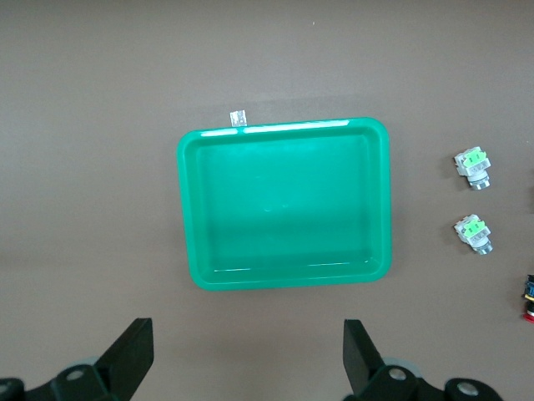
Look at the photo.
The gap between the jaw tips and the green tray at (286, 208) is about 387 mm.
